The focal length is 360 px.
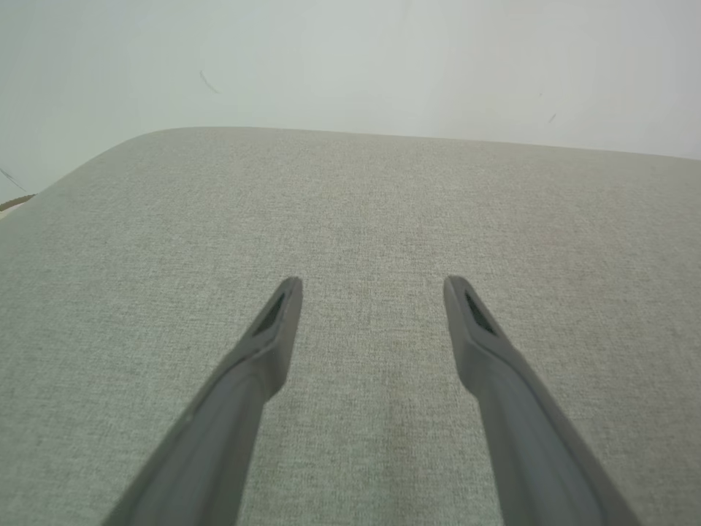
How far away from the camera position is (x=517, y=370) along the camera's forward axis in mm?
70

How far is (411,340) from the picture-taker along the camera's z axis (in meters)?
0.182

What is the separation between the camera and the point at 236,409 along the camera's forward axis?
2.73 inches

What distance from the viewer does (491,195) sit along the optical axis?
0.282 metres

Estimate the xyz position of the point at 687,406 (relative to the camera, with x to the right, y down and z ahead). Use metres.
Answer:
(0.161, 0.069, 0.158)

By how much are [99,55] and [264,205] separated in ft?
1.679

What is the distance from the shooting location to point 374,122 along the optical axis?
0.581m

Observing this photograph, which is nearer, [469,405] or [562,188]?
[469,405]

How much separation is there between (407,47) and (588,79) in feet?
0.941

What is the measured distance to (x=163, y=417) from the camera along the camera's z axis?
15.9cm

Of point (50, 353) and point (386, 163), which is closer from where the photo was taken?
point (50, 353)

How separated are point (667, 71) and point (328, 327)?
26.56 inches

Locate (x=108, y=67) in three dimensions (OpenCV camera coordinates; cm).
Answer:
(-38.4, -30.9, 55.4)

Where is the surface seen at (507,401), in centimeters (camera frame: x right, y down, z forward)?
(3.0, 2.7, 6.7)

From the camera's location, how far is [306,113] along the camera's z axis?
579 millimetres

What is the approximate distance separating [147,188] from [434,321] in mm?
258

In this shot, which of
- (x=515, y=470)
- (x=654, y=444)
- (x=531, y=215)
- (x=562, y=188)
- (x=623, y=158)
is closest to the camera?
(x=515, y=470)

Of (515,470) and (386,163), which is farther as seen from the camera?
(386,163)

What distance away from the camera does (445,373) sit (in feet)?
0.559

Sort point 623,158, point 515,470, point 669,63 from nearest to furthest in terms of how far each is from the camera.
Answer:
point 515,470 → point 623,158 → point 669,63

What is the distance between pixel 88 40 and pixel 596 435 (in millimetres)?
764

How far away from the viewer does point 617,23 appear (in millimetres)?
470

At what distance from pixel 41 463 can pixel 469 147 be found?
1.333 feet
